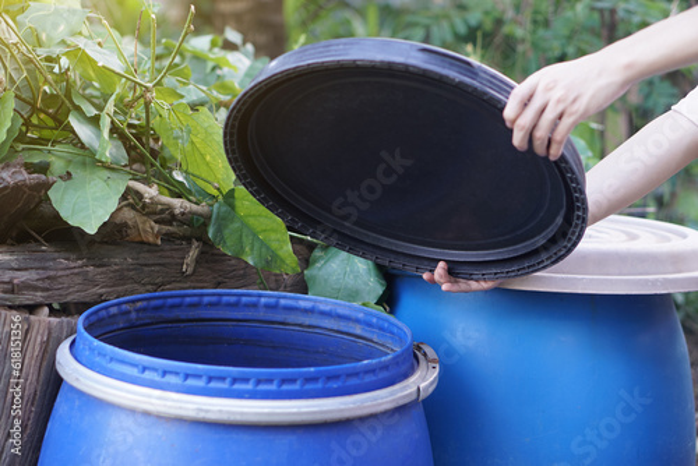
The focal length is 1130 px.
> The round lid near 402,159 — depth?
1.35 m
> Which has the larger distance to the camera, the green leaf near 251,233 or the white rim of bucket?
the green leaf
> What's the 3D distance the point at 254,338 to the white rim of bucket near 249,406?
0.34 m
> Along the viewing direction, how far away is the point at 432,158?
1.33 m
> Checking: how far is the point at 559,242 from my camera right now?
1.31 m
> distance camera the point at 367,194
1.42 m
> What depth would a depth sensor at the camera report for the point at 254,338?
1.45 m
